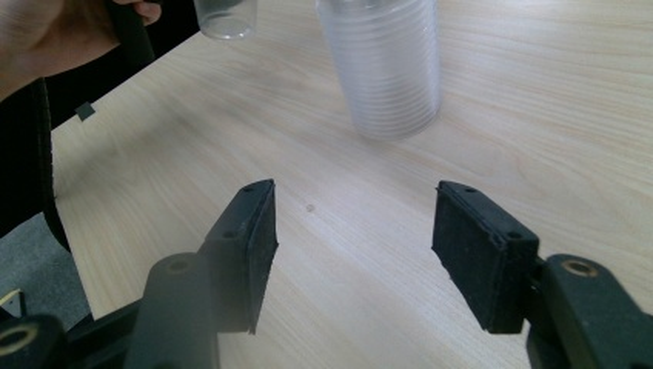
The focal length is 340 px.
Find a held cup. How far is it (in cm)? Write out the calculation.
Location: (225, 17)
Edges: (197, 19), (254, 19)
Span in pixels = 254 - 197 = 57 px
Physical span ≈ 4.6 cm
Depth = focal length * physical span / span in pixels = 340 * 4.6 / 57 = 27.4 cm
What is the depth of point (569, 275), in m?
0.06
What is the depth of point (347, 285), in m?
0.18
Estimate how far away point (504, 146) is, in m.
0.21
